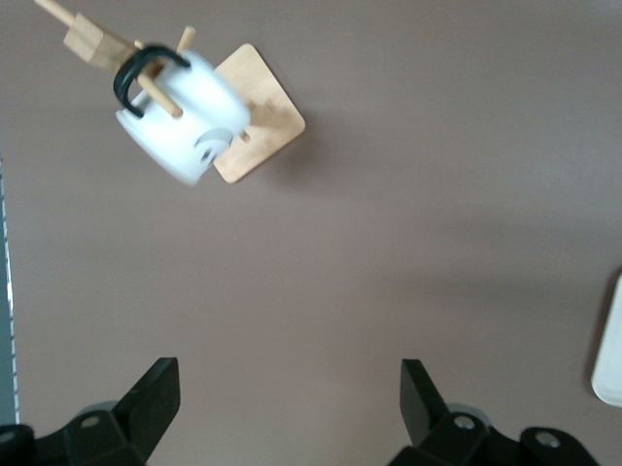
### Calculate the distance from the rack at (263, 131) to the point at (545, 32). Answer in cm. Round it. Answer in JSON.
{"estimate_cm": 43}

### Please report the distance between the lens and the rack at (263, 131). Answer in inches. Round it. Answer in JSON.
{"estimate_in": 23}

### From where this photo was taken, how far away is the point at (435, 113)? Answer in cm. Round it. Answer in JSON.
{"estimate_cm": 56}

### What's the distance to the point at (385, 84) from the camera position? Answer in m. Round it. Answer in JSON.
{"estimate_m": 0.57}

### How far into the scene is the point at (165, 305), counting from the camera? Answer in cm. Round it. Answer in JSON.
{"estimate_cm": 68}

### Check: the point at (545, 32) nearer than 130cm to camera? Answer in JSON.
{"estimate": true}

